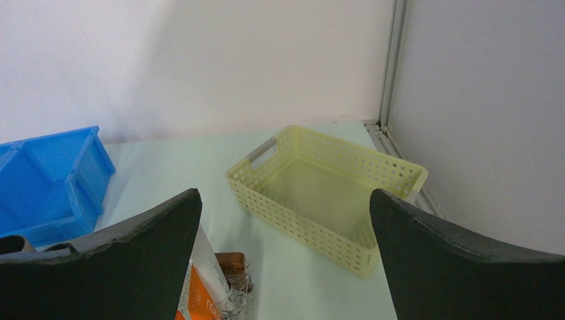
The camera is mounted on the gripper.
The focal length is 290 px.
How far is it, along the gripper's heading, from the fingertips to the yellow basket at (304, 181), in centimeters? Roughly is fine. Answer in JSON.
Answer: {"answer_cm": 26}
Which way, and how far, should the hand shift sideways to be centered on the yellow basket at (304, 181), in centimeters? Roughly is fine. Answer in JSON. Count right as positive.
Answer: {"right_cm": 4}
